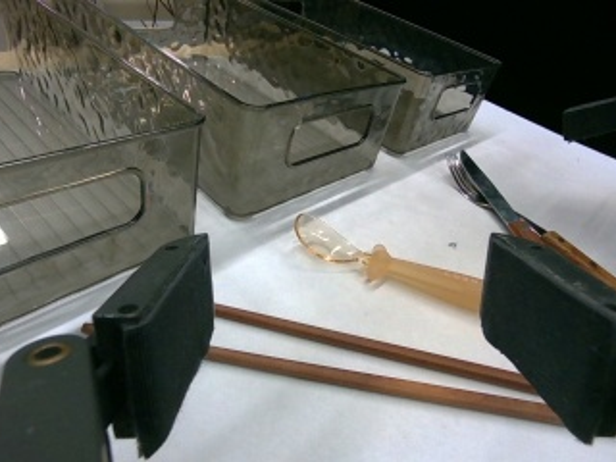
spatial distance the chopsticks at (370,382) to the spot at (495,228) - 191 millimetres
straight-line distance the spot at (462,285) to the spot at (164,291) - 206 millimetres
the spot at (174,41) vs the chopsticks at (370,382) nearer camera - The chopsticks at (370,382)
camera range to the spot at (501,316) - 92 millimetres
